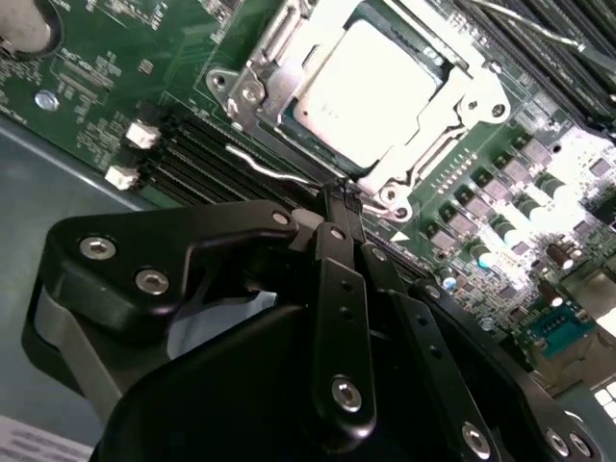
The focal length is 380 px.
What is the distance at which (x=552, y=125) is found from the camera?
0.152 m

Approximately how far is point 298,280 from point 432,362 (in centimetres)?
4.1

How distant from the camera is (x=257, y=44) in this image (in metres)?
0.136

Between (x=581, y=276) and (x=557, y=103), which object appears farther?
(x=581, y=276)

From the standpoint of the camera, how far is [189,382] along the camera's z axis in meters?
0.062

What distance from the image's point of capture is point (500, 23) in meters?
0.134

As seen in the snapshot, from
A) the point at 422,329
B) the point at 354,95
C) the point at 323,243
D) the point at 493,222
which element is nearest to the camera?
the point at 422,329

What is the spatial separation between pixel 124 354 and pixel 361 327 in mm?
46

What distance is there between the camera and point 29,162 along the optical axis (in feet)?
0.513

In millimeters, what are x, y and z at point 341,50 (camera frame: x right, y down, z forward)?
(12, -63, 133)

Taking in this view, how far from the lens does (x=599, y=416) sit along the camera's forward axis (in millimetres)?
168

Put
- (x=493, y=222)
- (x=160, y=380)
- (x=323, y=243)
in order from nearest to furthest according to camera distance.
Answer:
(x=160, y=380), (x=323, y=243), (x=493, y=222)

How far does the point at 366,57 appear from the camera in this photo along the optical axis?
13.4 centimetres

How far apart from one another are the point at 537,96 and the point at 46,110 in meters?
0.195

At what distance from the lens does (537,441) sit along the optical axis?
0.075 m

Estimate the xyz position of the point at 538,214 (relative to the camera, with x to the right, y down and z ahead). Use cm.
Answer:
(9.9, -0.6, 16.2)

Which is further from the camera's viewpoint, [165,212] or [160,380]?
[165,212]

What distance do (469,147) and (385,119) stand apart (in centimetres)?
4.0

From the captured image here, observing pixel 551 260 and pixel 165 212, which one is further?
pixel 551 260

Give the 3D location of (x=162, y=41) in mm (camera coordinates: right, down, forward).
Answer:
(-54, -69, 140)

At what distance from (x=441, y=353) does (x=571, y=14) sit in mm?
129

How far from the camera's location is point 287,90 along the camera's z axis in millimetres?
140

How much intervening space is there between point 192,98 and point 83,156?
0.056 meters
